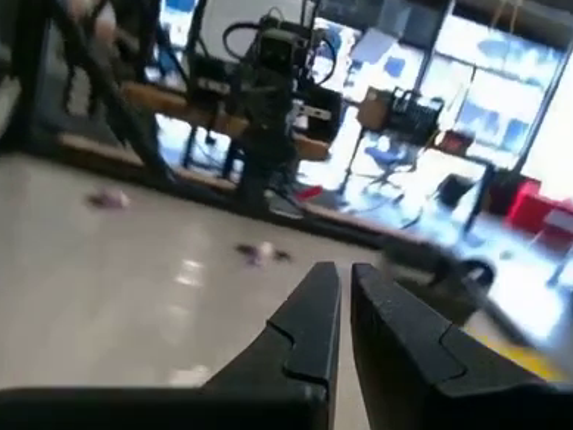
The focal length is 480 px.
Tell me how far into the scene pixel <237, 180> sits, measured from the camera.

74.1 cm

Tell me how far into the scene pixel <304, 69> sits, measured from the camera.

56.6 cm

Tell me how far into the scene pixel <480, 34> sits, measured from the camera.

321.7 cm

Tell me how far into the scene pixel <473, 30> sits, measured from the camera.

321.8 cm

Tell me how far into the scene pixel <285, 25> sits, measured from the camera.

56.0 cm

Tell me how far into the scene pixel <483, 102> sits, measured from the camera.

326.1 cm

